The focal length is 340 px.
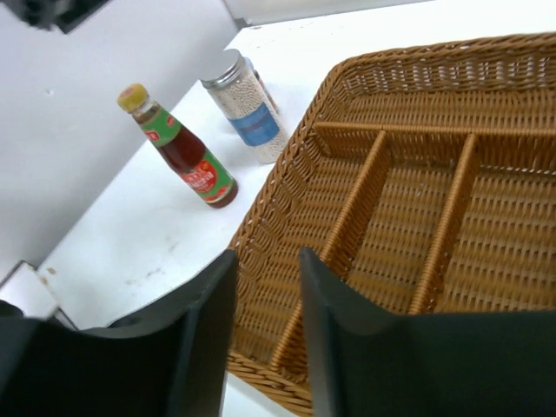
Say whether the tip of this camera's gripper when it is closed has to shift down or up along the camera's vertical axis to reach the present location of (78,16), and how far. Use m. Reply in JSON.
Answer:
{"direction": "up", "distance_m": 0.170}

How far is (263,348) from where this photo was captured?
0.330 metres

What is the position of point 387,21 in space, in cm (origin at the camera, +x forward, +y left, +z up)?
(56.5, -18.1, 31.8)

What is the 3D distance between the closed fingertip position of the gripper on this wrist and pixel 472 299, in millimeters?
213

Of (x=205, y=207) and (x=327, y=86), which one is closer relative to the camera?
(x=327, y=86)

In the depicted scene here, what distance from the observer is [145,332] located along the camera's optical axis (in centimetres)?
6.1

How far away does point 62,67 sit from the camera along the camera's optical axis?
2.027ft

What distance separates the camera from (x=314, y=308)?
3.42 inches

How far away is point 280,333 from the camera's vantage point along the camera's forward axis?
0.332 m

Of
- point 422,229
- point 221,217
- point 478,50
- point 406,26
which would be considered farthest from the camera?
point 406,26

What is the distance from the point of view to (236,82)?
396mm

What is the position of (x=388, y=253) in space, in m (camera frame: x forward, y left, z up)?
(0.331, -0.106, -0.041)

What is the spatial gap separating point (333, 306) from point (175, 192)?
513mm

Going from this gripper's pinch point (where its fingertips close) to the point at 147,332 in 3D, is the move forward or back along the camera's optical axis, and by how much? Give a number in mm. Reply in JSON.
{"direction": "back", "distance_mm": 89}

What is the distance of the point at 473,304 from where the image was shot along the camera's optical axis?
27.2cm

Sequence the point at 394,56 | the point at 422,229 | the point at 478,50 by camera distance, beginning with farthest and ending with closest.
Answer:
the point at 394,56, the point at 478,50, the point at 422,229

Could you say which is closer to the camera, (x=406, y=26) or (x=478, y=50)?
(x=478, y=50)

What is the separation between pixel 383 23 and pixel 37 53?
1.954 ft

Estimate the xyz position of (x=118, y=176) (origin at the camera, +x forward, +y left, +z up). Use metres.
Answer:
(0.677, 0.320, 0.069)

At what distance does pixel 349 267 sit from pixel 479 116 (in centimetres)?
22.0

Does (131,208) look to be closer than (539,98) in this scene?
No

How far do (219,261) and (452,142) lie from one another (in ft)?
0.928

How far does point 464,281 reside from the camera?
0.285 meters

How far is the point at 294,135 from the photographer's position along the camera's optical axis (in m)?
0.407

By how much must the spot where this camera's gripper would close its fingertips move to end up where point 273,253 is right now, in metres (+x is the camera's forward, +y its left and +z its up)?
(0.238, 0.002, -0.028)

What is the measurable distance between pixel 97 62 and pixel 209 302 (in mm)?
735

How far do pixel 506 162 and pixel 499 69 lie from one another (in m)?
0.120
